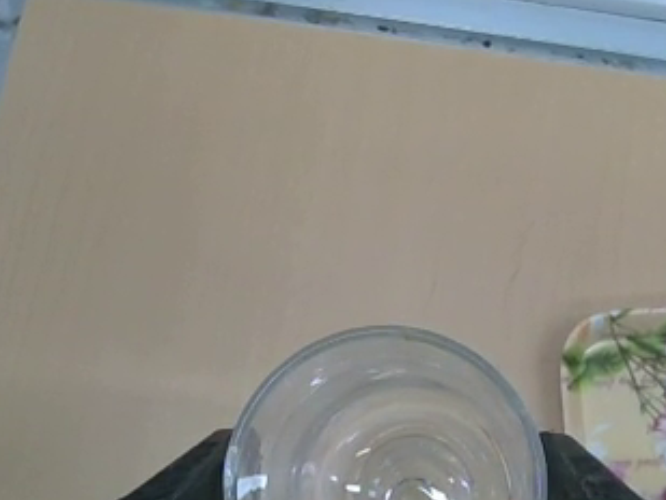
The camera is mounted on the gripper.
[INFO] direct distance the spot at [632, 89]–the spot at [276, 1] (centimetres): 18
[INFO] the spot at [276, 1] or the spot at [447, 373] nearer camera: spot at [447, 373]
[INFO] camera depth of the spot at [5, 453] (centimetres): 38
[INFO] the spot at [16, 93] depth from viewpoint (centimetres): 44
[INFO] distance camera to the spot at [632, 89] (centimetres): 39
[INFO] depth to the spot at [179, 192] (centimetres): 41
[INFO] depth reading for the spot at [455, 235] (centimetres): 38
[INFO] est. distance the spot at [447, 373] to the spot at [455, 235] (centimetres): 26
